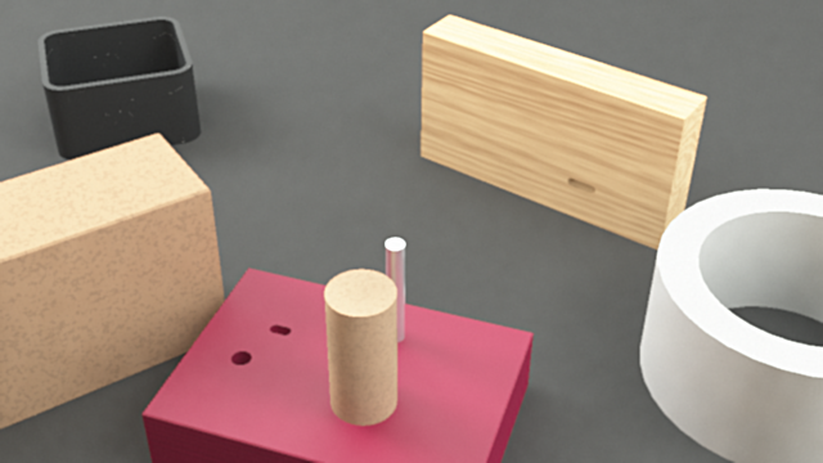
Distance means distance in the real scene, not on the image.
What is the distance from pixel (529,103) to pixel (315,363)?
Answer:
16.3cm
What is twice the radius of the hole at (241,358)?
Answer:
0.7cm
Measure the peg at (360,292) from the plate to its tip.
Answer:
4.7cm
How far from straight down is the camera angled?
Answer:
53 deg
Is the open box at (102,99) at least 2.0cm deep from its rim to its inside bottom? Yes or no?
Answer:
yes
